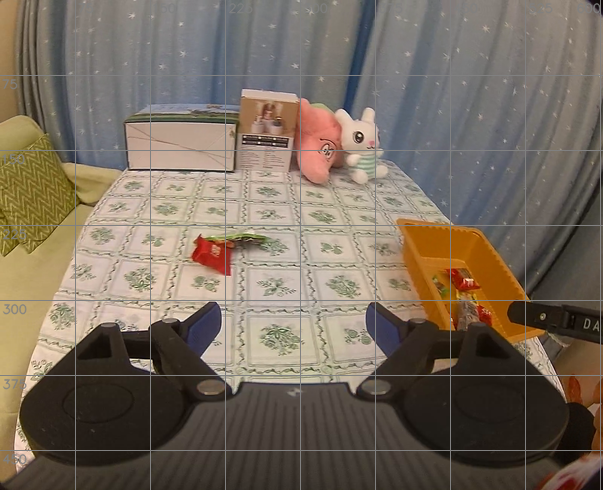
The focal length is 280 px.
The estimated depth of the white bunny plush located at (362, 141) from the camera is 24.8 inches.
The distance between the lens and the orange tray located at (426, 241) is 18.9 inches.
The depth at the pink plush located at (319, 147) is 25.6 inches.
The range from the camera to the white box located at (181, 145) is 22.7 inches.
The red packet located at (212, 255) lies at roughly 15.1 inches from the camera.
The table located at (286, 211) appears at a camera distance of 21.3 inches.
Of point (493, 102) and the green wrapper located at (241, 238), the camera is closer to the green wrapper located at (241, 238).
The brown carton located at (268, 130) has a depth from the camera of 24.1 inches.
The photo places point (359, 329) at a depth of 13.9 inches.
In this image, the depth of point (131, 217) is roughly 17.9 inches.
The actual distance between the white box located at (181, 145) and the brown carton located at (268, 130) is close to 7.9 inches.
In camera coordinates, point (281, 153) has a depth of 25.6 inches.
